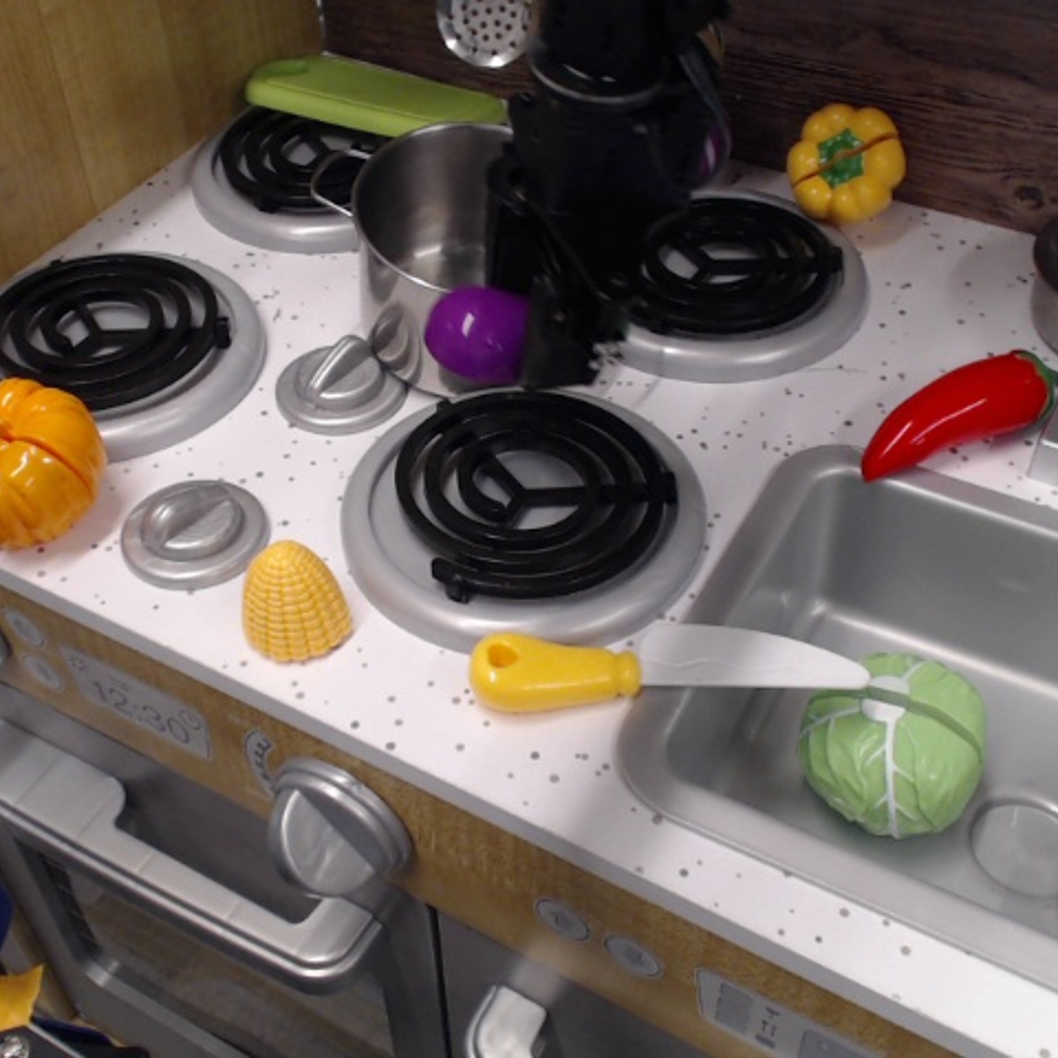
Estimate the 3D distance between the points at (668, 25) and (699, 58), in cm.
3.4
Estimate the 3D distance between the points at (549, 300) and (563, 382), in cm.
4.6
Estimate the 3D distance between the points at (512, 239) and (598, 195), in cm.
5.7
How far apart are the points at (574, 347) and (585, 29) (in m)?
0.105
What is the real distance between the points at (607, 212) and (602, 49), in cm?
5.5
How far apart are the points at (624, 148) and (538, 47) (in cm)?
3.8
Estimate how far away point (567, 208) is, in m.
0.403
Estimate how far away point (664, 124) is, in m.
0.389
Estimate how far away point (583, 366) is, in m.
0.445
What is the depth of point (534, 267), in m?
0.467
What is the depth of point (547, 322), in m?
0.413
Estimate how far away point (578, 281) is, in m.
0.406
